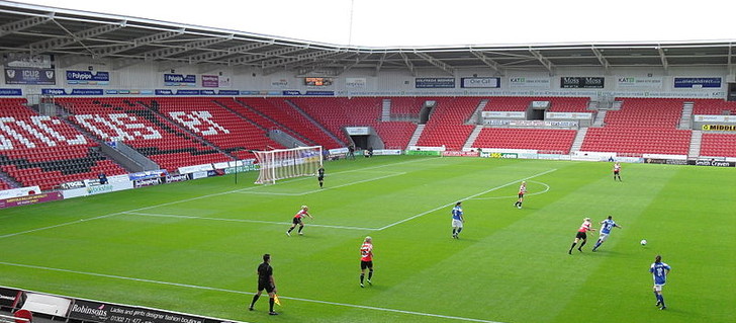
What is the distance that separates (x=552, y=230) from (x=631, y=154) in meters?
36.1

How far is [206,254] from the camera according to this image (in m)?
23.7

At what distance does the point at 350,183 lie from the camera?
4372cm

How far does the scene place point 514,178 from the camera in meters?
45.8

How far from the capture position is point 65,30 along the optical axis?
4041cm

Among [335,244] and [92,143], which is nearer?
[335,244]

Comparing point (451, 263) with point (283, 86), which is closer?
point (451, 263)

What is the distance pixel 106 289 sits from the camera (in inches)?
763

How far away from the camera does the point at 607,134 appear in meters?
63.3

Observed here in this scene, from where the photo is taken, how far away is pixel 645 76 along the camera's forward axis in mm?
67000

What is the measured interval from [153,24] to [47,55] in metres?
12.4

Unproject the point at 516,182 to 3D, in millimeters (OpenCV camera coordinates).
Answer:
(9763, 1399, 43375)

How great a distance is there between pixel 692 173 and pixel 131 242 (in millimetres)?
40146

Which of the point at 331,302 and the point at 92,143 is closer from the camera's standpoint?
the point at 331,302

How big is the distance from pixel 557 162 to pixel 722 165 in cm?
1313

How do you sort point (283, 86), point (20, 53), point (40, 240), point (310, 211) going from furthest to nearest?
point (283, 86) > point (20, 53) > point (310, 211) > point (40, 240)

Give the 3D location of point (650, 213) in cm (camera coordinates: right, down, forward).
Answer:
(1341, 245, 3122)

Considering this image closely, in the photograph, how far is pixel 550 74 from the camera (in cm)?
7075

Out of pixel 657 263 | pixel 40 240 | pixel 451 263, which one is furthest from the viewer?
pixel 40 240

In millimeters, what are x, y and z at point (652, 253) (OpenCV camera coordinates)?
(9900, 3200, 22891)

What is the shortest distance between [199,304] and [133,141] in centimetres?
3459

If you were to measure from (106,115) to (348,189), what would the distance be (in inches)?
879

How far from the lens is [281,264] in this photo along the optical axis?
2214 centimetres
